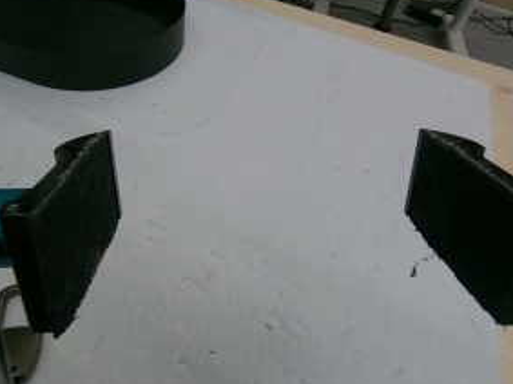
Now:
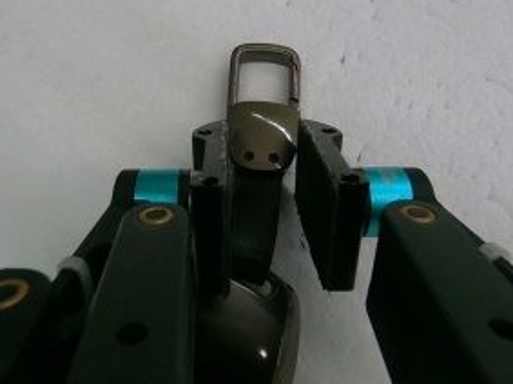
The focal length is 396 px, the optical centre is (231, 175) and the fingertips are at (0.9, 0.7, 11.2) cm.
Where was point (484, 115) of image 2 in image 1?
[179, 304]
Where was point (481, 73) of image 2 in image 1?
[179, 276]
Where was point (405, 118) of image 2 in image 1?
[127, 315]
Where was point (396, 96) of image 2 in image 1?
[123, 301]
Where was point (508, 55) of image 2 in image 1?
[197, 261]
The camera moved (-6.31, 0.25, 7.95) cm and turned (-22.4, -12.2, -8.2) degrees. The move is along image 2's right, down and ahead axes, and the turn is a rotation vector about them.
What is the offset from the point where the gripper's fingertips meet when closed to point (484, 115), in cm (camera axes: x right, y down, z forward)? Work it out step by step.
Same point in image 1: (179, 304)
Lens distortion: small
Corrected for the turn = (179, 304) rotated by (22.4, 12.2, 8.2) degrees = (259, 142)
Shift in x = 259 - 484 = -225 px
Pixels from centre = 259 - 231 = 28 px
Depth = (focal length × move right - pixels from centre × move ahead) / shift = (396 × (-6.31) - 28 × 7.95) / (-225) = (-2498.76 - 222.6) / (-225) = -2721.36 / (-225) = 12.1 cm
Right of the camera = (x - centre x) × depth / focal length = (484 - 231) × 12.1 / 396 = 7.7 cm
Down from the camera = (y - centre y) × depth / focal length = (115 - 175) × 12.1 / 396 = -1.8 cm
Offset = (right, down, depth) - fingertips = (7.7, -1.8, 12.1) - (0.9, 0.7, 11.2) = (6.8, -2.5, 0.9) cm
Would closing now pinch that exact spot? no
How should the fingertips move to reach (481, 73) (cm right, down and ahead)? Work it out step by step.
Same point in image 1: (179, 276)
Lens distortion: small
Corrected for the turn = (179, 276) rotated by (22.4, 12.2, 8.2) degrees = (262, 116)
Shift in x = 262 - 481 = -219 px
Pixels from centre = 262 - 231 = 31 px
Depth = (focal length × move right - pixels from centre × move ahead) / shift = (396 × (-6.31) - 31 × 7.95) / (-219) = (-2498.76 - 246.45) / (-219) = -2745.21 / (-219) = 12.5 cm
Right of the camera = (x - centre x) × depth / focal length = (481 - 231) × 12.5 / 396 = 7.9 cm
Down from the camera = (y - centre y) × depth / focal length = (73 - 175) × 12.5 / 396 = -3.2 cm
Offset = (right, down, depth) - fingertips = (7.9, -3.2, 12.5) - (0.9, 0.7, 11.2) = (7.0, -3.9, 1.3) cm
Would closing now pinch that exact spot? no
